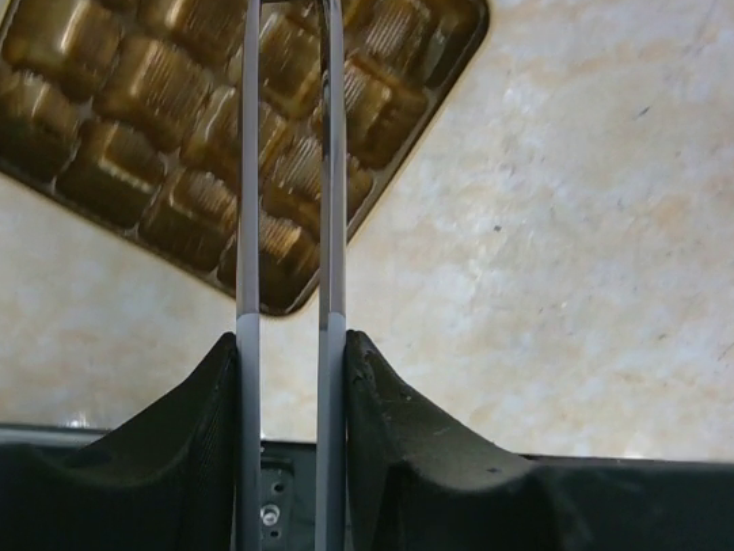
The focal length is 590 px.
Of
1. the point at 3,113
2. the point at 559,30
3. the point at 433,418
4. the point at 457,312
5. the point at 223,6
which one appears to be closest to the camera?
the point at 433,418

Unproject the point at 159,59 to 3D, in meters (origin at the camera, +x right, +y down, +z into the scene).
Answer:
(-0.100, -0.104, 0.270)

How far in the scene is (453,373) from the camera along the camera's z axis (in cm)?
38.6

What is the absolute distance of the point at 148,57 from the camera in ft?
0.877

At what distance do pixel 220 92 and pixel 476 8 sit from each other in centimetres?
12.6

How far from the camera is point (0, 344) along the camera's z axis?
33.4 cm

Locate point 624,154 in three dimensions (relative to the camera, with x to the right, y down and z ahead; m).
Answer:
(0.143, -0.068, 0.346)

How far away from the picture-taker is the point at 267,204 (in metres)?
0.307

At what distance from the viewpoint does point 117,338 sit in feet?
1.128

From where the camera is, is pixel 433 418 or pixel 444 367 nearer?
pixel 433 418

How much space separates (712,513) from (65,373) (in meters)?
0.379

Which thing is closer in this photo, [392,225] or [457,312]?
[392,225]

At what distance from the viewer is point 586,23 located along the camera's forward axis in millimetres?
316

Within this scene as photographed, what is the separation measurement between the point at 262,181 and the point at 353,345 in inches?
7.49

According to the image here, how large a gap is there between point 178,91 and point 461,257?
18.5 cm

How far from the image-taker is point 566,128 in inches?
13.20

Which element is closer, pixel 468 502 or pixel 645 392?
pixel 468 502

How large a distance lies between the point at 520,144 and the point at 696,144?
10.1 centimetres

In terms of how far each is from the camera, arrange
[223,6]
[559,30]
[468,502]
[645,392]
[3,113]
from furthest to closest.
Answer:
[645,392], [559,30], [223,6], [3,113], [468,502]

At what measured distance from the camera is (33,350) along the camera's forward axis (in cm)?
33.9

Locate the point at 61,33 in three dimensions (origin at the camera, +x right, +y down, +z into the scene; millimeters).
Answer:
(-137, -109, 246)

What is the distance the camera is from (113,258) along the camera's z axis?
32.5cm
